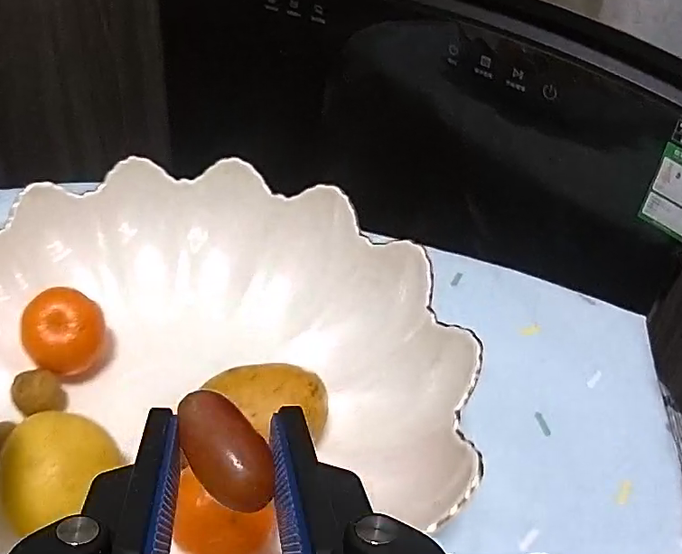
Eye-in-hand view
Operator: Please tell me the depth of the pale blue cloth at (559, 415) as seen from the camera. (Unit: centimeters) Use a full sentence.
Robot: The pale blue cloth at (559, 415) has a depth from the camera of 29.9 centimeters.
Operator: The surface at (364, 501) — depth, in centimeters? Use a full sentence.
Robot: Seen from the camera, the surface at (364, 501) lies at a depth of 9.2 centimeters.
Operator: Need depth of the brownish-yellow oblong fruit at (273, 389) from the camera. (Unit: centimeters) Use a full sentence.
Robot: In camera coordinates, the brownish-yellow oblong fruit at (273, 389) has a depth of 24.3 centimeters.
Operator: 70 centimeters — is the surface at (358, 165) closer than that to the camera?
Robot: yes
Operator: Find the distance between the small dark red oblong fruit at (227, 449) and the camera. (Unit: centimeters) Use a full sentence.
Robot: The distance from the camera to the small dark red oblong fruit at (227, 449) is 10.8 centimeters.
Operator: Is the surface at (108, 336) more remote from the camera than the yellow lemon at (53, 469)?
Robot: yes
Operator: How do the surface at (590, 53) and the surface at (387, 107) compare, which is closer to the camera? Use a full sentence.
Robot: Of the surface at (590, 53) and the surface at (387, 107), the one in front from the camera's view is the surface at (590, 53).
